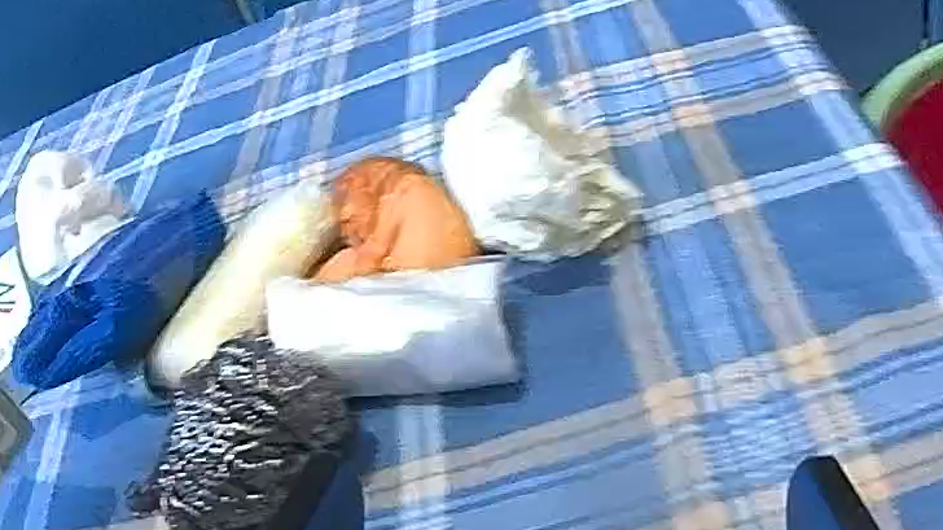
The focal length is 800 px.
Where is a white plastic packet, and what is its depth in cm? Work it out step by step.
Position in the image: (406, 332)
Opposite edges: (386, 274), (397, 394)
Size in the image = √((397 − 386)² + (394 − 274)²) = 121 px
Physical size ≈ 3.3 cm
Distance = focal length × physical size / size in the image = 800 × 3.3 / 121 = 21.8 cm
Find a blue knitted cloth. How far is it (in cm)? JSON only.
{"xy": [104, 320], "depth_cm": 21.8}
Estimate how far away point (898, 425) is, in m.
0.179
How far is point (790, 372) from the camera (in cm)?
19.8
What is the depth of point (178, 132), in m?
0.380
